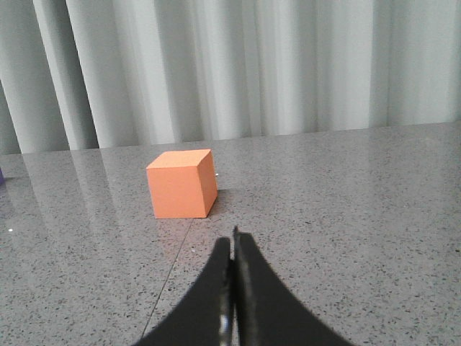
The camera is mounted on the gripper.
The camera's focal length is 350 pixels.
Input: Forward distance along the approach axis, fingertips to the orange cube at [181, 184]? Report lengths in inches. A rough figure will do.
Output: 10 in forward.
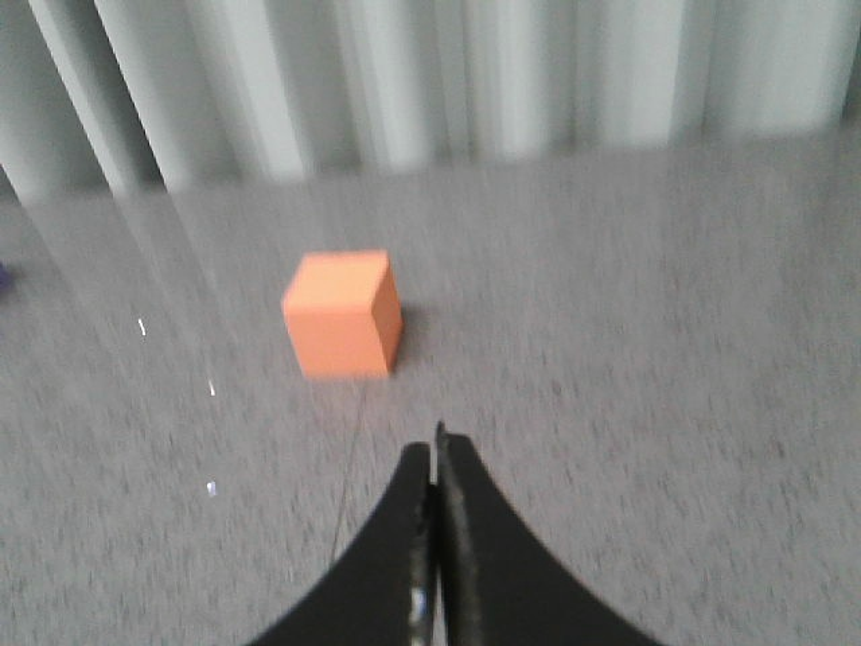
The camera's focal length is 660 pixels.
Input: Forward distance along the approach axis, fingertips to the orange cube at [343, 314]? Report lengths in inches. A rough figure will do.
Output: 11 in forward.
